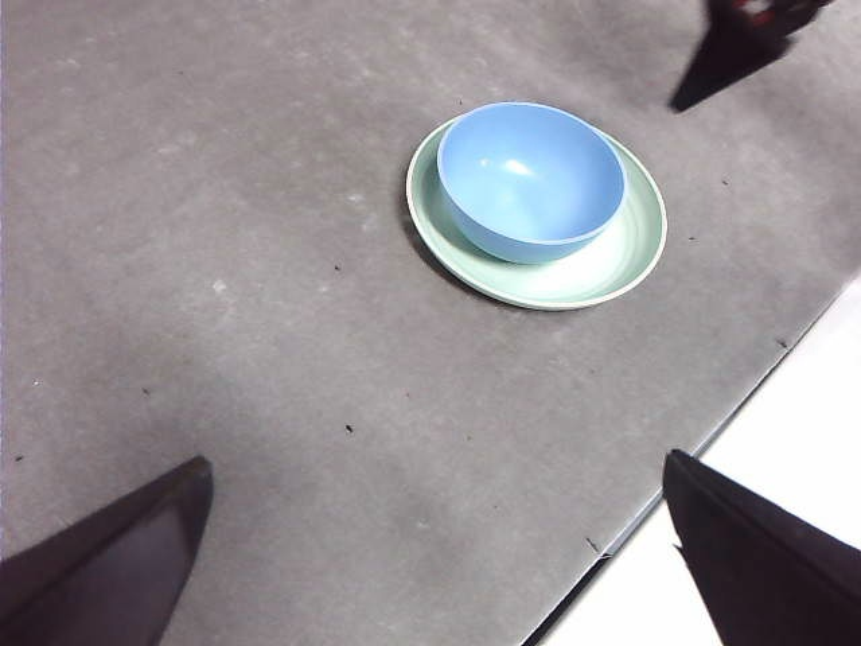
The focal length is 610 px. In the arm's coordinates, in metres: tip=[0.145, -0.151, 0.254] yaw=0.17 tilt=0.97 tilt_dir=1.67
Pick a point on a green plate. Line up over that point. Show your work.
Green plate: at (611, 265)
Going straight down, the gripper lands at: (399, 645)
Gap right in the picture ≈ 0.154 m
Gap up in the picture ≈ 0.258 m
Picture right, in the arm's axes = (cos(yaw), sin(yaw)) = (cos(0.17), sin(0.17)) = (0.986, 0.169)
Picture up, in the arm's axes = (-sin(yaw), cos(yaw)) = (-0.169, 0.986)
Move = gap right · picture right + gap up · picture up = 0.154 · (0.986, 0.169) + 0.258 · (-0.169, 0.986) = (0.108, 0.280) m
Target = tip + move = (0.145, -0.151) + (0.108, 0.280) = (0.253, 0.129) m
Distance to move = √(0.108² + 0.280²) = 0.300 m
Lined up already (within 0.02 m)? 0.300 ≥ 0.02, so no
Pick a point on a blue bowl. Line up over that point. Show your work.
Blue bowl: at (533, 181)
Going straight down, the gripper lands at: (399, 645)
Gap right in the picture ≈ 0.097 m
Gap up in the picture ≈ 0.328 m
Picture right, in the arm's axes = (cos(yaw), sin(yaw)) = (cos(0.17), sin(0.17)) = (0.986, 0.169)
Picture up, in the arm's axes = (-sin(yaw), cos(yaw)) = (-0.169, 0.986)
Move = gap right · picture right + gap up · picture up = 0.097 · (0.986, 0.169) + 0.328 · (-0.169, 0.986) = (0.040, 0.340) m
Target = tip + move = (0.145, -0.151) + (0.040, 0.340) = (0.185, 0.189) m
Distance to move = √(0.040² + 0.340²) = 0.342 m
Lined up already (within 0.02 m)? 0.342 ≥ 0.02, so no
